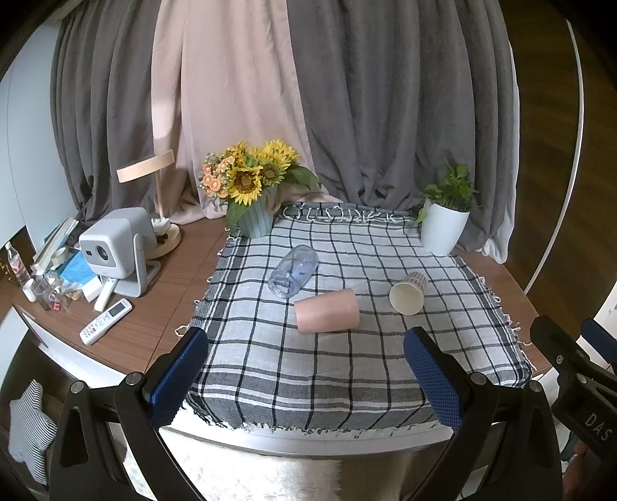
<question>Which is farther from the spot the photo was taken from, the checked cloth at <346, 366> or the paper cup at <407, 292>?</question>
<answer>The paper cup.</answer>
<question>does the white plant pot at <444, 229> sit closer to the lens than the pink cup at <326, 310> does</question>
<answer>No.</answer>
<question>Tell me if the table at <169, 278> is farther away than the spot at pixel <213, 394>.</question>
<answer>Yes.</answer>
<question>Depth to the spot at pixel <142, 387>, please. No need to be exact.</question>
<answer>Roughly 6 cm.</answer>
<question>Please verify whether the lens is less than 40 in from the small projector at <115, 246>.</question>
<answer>Yes.</answer>
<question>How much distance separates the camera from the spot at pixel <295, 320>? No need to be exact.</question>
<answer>Roughly 45 cm.</answer>
